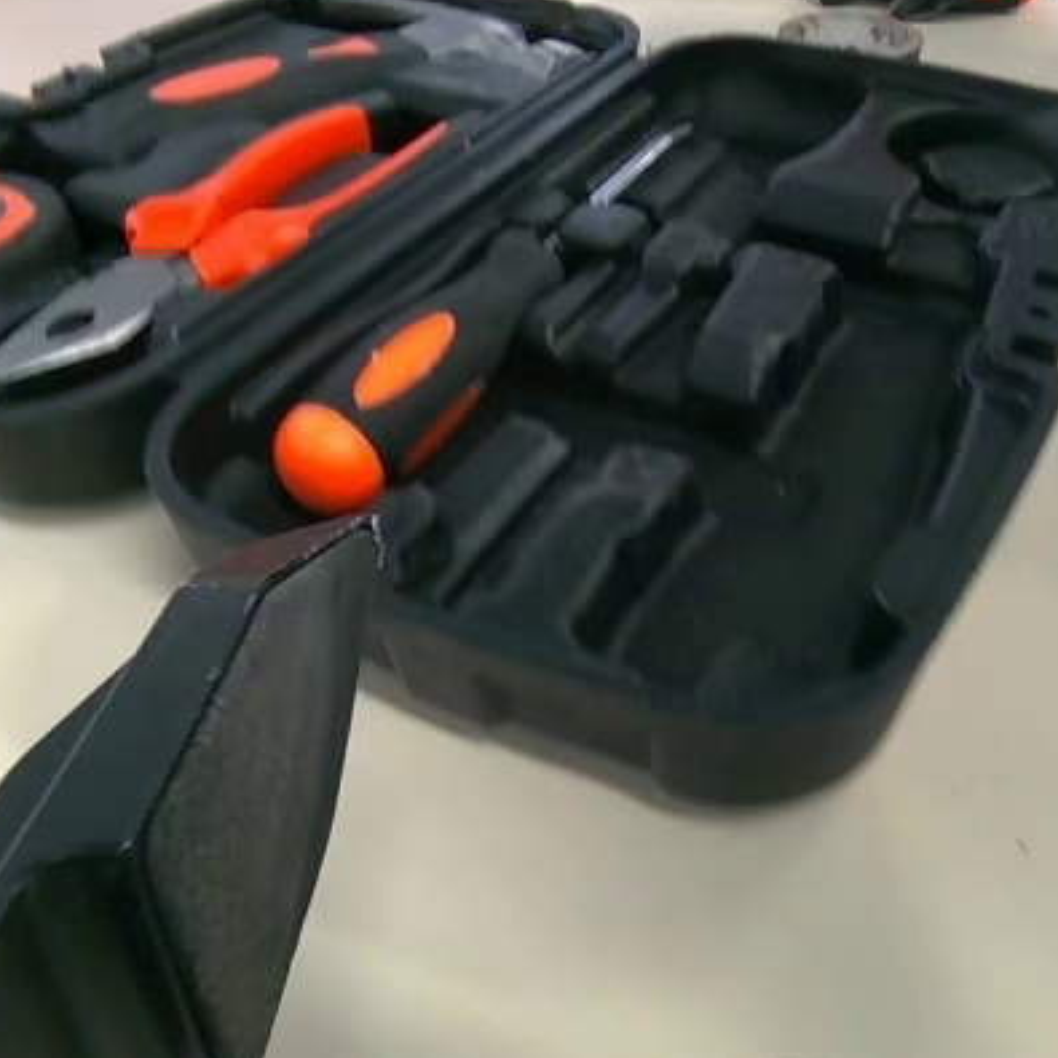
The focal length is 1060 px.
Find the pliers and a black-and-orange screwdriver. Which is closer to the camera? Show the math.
Pliers: pixel (212, 234), depth ~ 24.0 cm
Black-and-orange screwdriver: pixel (392, 400), depth ~ 19.6 cm
Compare the depths: 19.6 < 24.0
Answer: black-and-orange screwdriver
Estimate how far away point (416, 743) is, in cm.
17.0
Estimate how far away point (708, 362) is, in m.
0.213
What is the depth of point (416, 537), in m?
0.172
